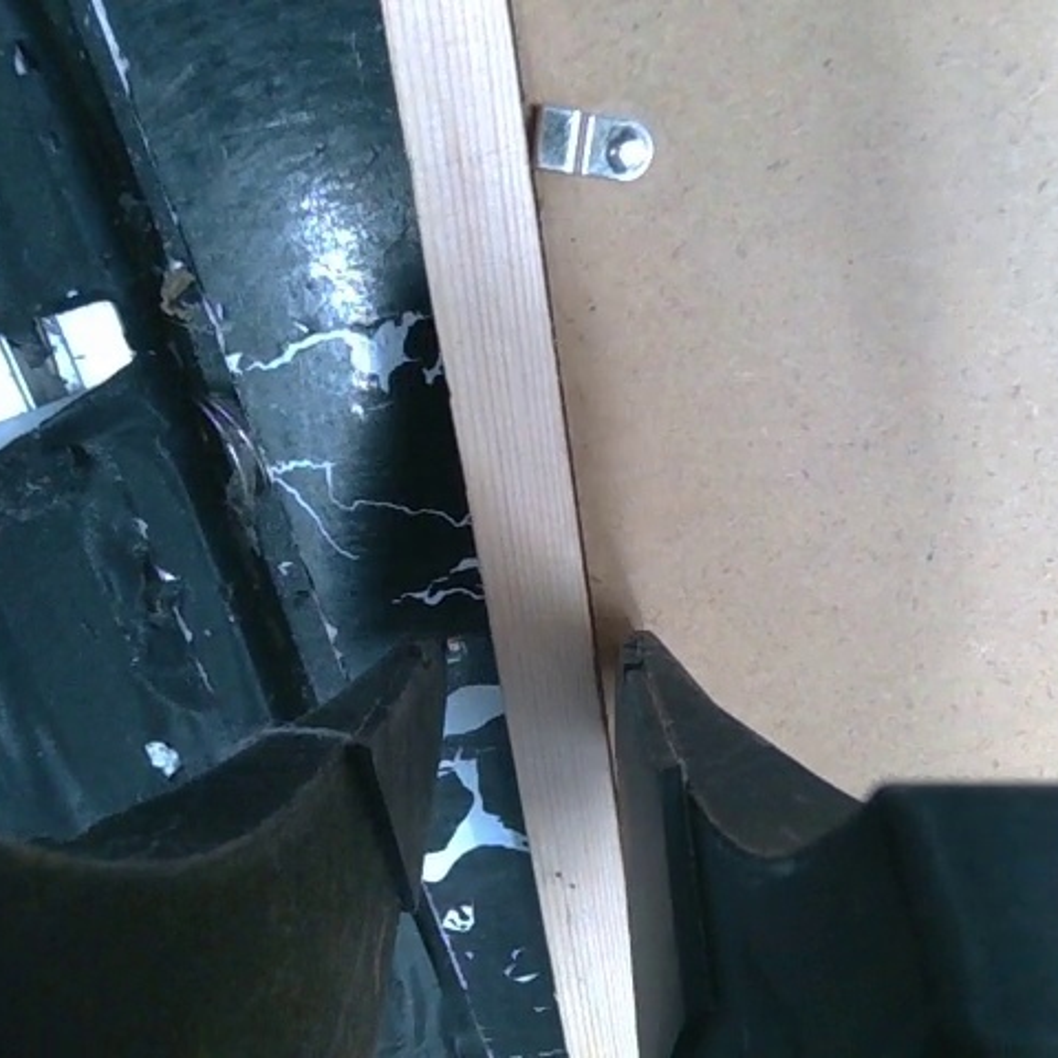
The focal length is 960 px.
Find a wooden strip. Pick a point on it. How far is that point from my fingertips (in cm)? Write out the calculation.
Where the fingertips would meet: at (522, 652), depth ≈ 14.9 cm
Wooden strip: at (450, 166), depth ≈ 11.8 cm
Forward = object depth − fingertip depth = 11.8 − 14.9 = -3.1 cm
Right of the fingertips ≈ -0.7 cm
Down from the fingertips ≈ -6.4 cm
Total distance = √(forward² + right² + down²) = √((-3.1)² + (-0.7)² + (-6.4)²) = 7.1 cm
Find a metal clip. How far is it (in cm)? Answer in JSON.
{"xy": [587, 144], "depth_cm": 12.4}
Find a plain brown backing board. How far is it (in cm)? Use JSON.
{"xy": [1028, 303], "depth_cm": 13.4}
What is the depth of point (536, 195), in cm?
12.7
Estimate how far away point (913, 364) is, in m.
0.137
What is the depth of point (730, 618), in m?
0.151
